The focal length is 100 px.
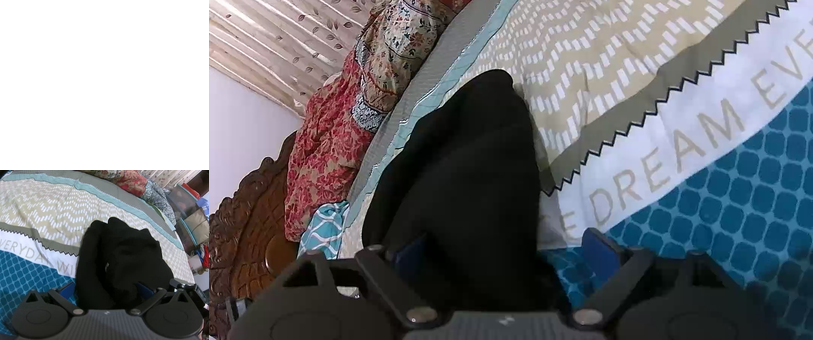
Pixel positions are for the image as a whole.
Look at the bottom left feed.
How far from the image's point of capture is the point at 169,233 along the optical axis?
1.848 feet

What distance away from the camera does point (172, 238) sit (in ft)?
1.809

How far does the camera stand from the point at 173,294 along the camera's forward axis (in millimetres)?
78

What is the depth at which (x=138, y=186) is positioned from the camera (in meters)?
0.506

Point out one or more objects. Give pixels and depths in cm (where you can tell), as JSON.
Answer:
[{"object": "black pants", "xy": [117, 258]}, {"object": "bed", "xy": [52, 209], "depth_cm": 17.4}]

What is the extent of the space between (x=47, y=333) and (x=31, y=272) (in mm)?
117

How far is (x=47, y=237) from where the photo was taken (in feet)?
0.496

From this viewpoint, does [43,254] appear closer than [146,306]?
No

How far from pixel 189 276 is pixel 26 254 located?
76.0 centimetres

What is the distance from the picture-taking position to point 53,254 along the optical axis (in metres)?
0.147

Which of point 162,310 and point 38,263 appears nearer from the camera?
point 162,310

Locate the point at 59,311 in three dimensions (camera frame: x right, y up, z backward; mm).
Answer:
(-33, -35, -56)

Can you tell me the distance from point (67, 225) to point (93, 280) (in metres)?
0.130

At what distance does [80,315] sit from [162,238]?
494mm

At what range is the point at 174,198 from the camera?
84.8 cm

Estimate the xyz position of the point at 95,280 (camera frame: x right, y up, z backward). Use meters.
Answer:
(-0.016, -0.029, -0.142)

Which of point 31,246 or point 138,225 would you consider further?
point 138,225

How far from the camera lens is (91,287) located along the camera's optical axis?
13.6cm
